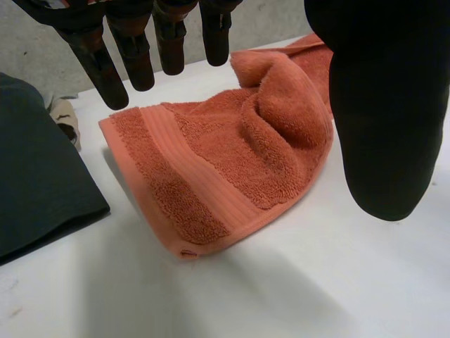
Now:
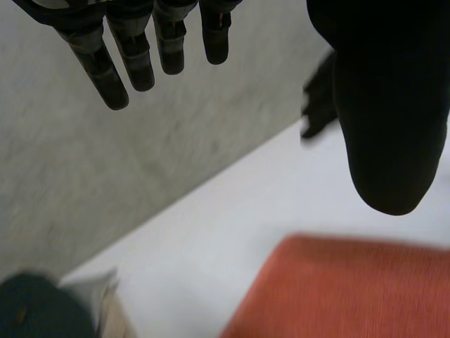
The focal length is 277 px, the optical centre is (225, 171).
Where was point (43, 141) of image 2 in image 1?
out of view
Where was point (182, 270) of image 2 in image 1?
[135, 104]
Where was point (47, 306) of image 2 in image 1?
[5, 83]
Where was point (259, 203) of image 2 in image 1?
[223, 77]
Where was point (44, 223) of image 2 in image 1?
[19, 44]
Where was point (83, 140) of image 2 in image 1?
out of view
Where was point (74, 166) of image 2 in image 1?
out of view
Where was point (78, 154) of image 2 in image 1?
out of view
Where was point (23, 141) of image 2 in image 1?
out of view
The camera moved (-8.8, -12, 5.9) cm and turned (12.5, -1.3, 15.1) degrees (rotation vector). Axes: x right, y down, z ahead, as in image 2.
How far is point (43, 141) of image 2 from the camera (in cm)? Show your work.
Same point in image 1: out of view, so can't triangulate
Depth by eye ≈ 53.1 cm
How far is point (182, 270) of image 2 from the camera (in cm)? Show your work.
Same point in image 1: (135, 104)
Lens distortion: small
With the camera's turn undone = (135, 104) rotated by (-12.5, 1.3, -15.1) degrees = (137, 189)
Shift in y = 189 - 270 = -81 px
Pixels from centre = 189 - 171 = 18 px
Depth = (focal length * move down - pixels from centre * move ahead) / shift = (277 * (-12) - 18 * 5.9) / (-81) = (-3324 - 106.2) / (-81) = -3430.2 / (-81) = 42.3 cm
